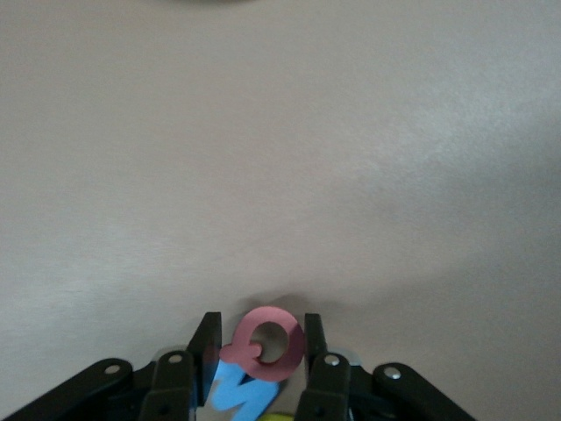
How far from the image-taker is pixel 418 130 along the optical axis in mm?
174

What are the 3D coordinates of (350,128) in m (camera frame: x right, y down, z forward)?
(0.035, -0.045, 0.177)

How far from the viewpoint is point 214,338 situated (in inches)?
5.70

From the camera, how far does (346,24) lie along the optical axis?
180mm

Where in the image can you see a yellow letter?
(279, 416)

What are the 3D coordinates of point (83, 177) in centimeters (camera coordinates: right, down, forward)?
(-10.9, -2.0, 18.5)

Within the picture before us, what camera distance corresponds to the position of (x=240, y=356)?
14.6 centimetres

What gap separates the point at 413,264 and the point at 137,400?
13.3 centimetres

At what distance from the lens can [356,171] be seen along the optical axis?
0.175m

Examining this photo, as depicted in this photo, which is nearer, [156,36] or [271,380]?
[271,380]

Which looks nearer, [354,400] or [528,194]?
[354,400]

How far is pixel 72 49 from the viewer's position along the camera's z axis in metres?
0.190

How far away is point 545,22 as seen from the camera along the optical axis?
0.173 metres

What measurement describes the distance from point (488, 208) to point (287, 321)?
115mm

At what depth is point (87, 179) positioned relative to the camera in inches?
7.27

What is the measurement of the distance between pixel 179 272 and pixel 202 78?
0.344 feet

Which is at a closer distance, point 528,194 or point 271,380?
point 271,380

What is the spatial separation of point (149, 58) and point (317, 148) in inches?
4.17
